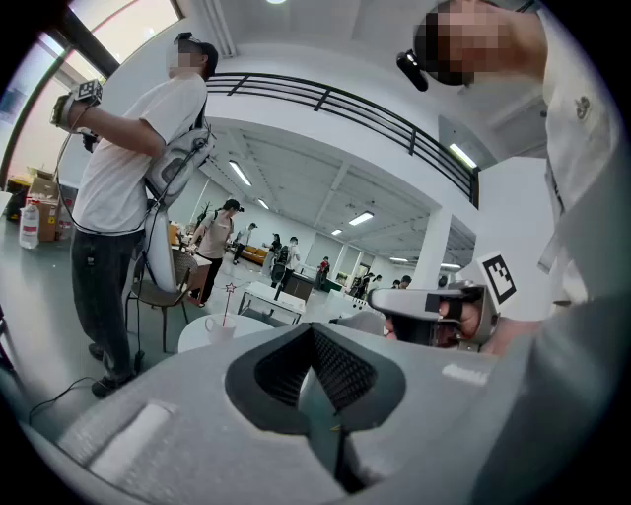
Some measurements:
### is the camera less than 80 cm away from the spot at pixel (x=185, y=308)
No

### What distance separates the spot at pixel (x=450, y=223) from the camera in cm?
Roughly 169 cm

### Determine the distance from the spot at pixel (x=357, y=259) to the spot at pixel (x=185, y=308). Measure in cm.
Roughly 494 cm

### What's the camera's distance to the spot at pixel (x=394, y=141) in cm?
Roughly 182 cm

